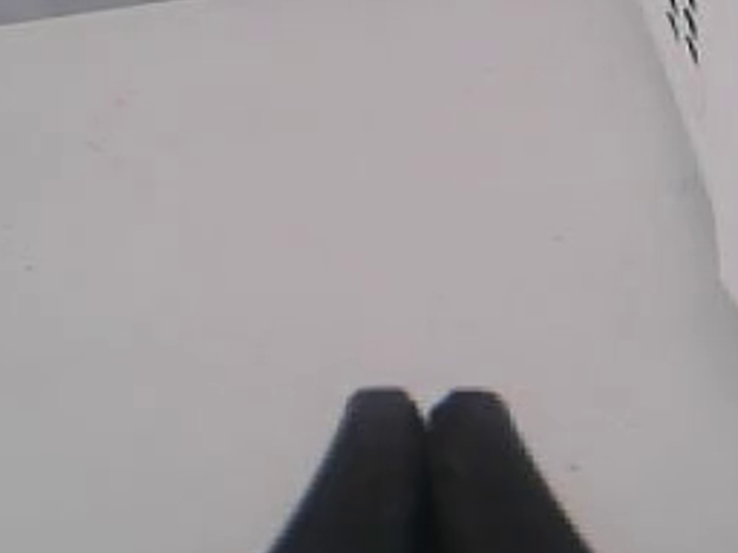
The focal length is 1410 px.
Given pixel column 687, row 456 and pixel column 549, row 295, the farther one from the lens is pixel column 549, row 295.
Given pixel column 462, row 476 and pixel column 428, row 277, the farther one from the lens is pixel column 428, row 277.
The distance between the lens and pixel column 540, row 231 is 45 cm.
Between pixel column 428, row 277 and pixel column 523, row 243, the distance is 3 cm.
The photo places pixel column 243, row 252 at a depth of 47 cm.
